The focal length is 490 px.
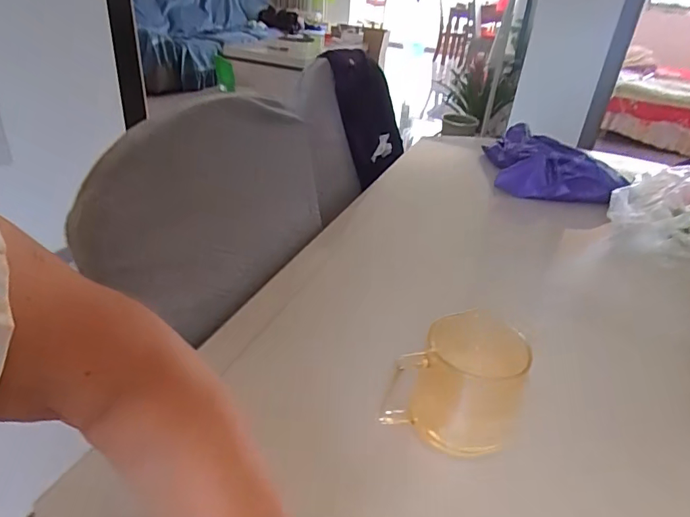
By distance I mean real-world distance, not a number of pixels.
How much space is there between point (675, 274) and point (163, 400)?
72.6cm

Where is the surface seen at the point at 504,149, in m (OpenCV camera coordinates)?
(0.330, -0.226, 1.006)

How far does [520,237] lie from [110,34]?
171.5 centimetres

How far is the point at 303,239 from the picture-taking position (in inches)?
26.57

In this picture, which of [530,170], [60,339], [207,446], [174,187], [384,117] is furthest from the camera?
[384,117]

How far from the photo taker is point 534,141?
3.306 ft

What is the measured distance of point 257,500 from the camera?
251 millimetres

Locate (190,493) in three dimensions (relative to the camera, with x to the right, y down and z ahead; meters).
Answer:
(-0.079, 0.121, 0.250)

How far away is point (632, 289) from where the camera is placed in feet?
2.46

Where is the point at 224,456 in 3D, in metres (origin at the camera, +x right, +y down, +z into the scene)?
(-0.064, 0.105, 0.260)

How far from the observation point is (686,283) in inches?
27.64

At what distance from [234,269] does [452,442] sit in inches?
12.07

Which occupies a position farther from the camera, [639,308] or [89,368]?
[639,308]

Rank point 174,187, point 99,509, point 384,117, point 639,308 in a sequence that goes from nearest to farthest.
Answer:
point 99,509 → point 174,187 → point 639,308 → point 384,117

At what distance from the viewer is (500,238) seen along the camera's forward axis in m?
1.01

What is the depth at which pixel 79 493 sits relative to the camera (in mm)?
372

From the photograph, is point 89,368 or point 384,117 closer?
point 89,368

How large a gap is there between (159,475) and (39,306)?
0.345 feet

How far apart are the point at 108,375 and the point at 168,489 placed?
6.7 centimetres

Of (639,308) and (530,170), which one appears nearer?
(639,308)

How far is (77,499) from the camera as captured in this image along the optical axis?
373mm

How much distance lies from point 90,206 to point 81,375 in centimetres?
21.3

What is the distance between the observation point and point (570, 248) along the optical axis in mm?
973
